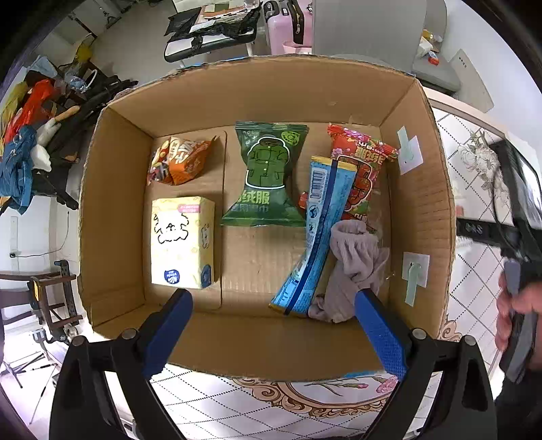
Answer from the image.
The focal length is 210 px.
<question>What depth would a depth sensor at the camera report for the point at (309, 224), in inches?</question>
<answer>Somewhere near 7.4 inches.</answer>
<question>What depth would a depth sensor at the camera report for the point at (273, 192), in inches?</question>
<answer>Somewhere near 7.5 inches.</answer>
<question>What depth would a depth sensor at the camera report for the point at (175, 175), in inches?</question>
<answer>Somewhere near 8.2 inches.</answer>
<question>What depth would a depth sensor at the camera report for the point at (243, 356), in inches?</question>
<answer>Somewhere near 5.8 inches.</answer>
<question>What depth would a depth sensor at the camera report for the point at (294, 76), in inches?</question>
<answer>Somewhere near 6.0 inches.</answer>
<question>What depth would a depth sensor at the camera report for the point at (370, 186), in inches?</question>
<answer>Somewhere near 7.3 inches.</answer>
